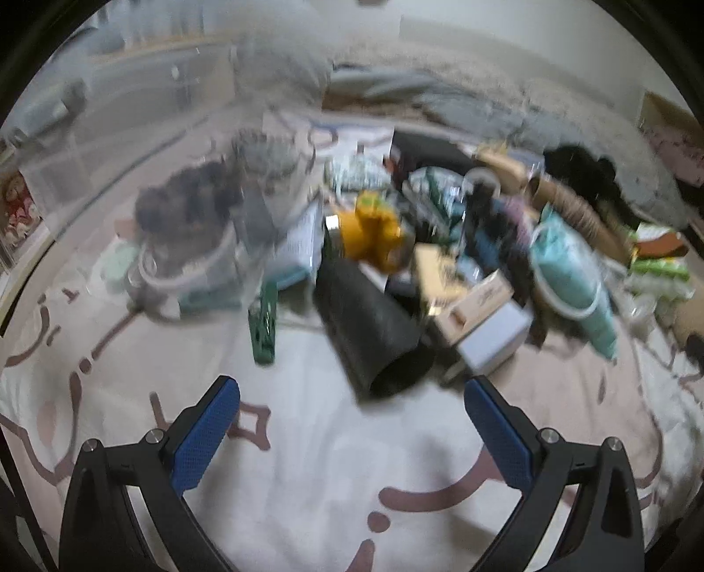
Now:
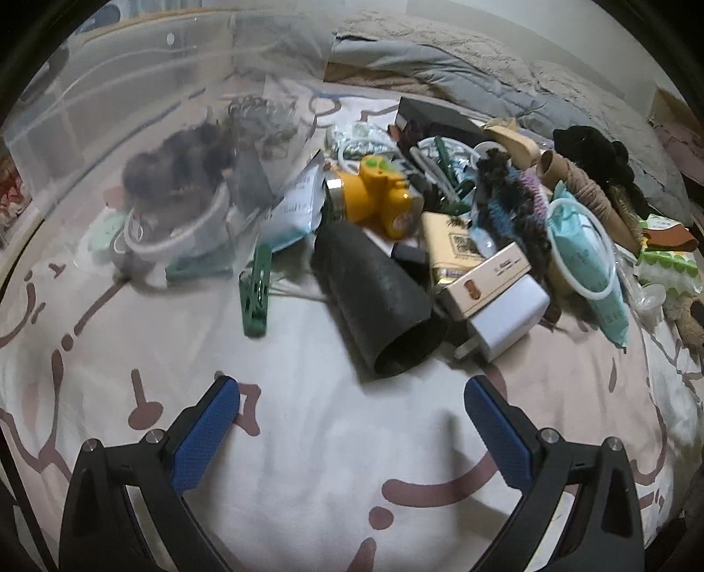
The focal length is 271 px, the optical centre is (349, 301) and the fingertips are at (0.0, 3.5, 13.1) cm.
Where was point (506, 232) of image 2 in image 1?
[490, 262]
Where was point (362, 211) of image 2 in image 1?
[358, 248]
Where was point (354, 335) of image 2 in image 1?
[352, 362]
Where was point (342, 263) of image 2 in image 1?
[340, 299]
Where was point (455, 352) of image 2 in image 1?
[444, 374]
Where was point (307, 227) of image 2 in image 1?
[309, 265]
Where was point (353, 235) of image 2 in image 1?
[350, 271]
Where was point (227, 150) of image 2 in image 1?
[235, 190]
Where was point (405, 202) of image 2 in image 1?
[397, 240]
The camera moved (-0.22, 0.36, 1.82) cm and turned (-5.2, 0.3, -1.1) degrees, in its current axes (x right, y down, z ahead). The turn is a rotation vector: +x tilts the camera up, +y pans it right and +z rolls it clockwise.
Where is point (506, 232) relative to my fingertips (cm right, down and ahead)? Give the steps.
Match in image 1: (490, 262)
Lens distortion: too large to triangulate
Estimated depth ≈ 15.1 cm
Right of the camera ≈ 10.2 cm
Down from the camera ≈ -4.5 cm
From the fingertips = (right, down, depth) − fingertips = (10.2, -4.5, 15.1) − (0.0, 3.5, 13.1) = (10.2, -8.0, 2.0) cm
Between the fingers? no
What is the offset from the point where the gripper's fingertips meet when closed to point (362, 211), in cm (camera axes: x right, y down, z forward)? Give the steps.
Match in image 1: (358, 248)
Lens distortion: too large to triangulate
Estimated depth ≈ 19.2 cm
Right of the camera ≈ 0.9 cm
Down from the camera ≈ -6.6 cm
From the fingertips = (right, down, depth) − fingertips = (0.9, -6.6, 19.2) − (0.0, 3.5, 13.1) = (0.9, -10.1, 6.1) cm
Between the fingers? no
